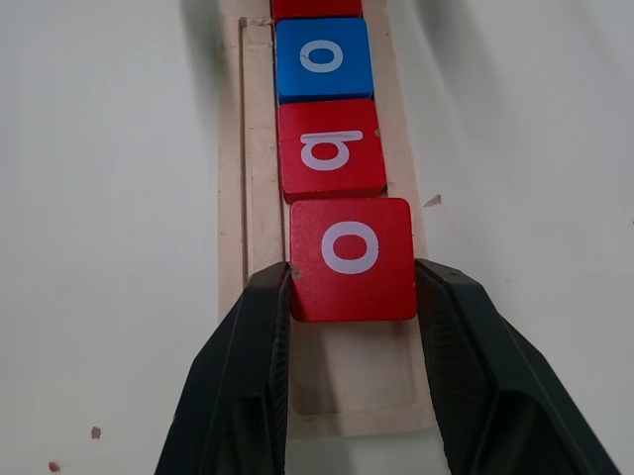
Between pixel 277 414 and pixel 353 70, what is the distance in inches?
3.69

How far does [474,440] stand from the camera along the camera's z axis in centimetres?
6.5

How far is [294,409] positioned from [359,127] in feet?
0.255

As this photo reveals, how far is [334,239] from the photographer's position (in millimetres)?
93

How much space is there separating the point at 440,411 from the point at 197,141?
10.0cm

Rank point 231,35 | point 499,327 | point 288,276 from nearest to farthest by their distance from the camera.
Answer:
point 499,327 → point 288,276 → point 231,35

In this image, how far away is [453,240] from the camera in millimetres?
116

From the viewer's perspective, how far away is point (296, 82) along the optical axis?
0.369 ft

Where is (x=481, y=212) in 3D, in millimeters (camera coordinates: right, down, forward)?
(52, -8, 119)

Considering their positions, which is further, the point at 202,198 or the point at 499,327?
the point at 202,198

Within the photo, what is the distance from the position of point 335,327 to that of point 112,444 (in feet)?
0.212

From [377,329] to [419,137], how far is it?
0.204 ft

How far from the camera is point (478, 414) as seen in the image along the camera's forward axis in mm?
62

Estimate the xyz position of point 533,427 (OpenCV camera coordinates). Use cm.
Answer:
(3.3, 2.9, 5.8)

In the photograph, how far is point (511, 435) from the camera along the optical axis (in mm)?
61

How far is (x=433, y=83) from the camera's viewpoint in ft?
0.429

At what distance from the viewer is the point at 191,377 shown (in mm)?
62

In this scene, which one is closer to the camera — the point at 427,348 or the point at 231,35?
the point at 427,348

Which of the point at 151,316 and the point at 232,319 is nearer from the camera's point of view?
the point at 232,319

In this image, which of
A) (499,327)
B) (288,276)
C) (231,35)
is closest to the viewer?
(499,327)

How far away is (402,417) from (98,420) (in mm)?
78

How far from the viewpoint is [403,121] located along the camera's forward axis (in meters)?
0.125

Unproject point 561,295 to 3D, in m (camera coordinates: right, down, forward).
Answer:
(0.072, 0.017, 0.112)
